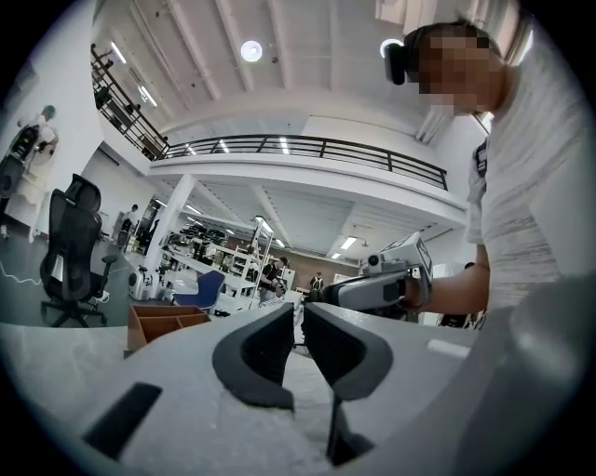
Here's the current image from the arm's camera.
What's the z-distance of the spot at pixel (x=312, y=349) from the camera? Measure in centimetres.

9.1 cm

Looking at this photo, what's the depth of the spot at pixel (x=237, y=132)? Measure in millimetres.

3506 mm

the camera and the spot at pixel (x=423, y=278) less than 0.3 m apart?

yes

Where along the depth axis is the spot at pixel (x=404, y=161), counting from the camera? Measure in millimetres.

2458 mm

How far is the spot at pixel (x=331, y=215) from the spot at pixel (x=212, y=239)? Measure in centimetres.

259.0 cm

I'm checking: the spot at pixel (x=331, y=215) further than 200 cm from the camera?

yes

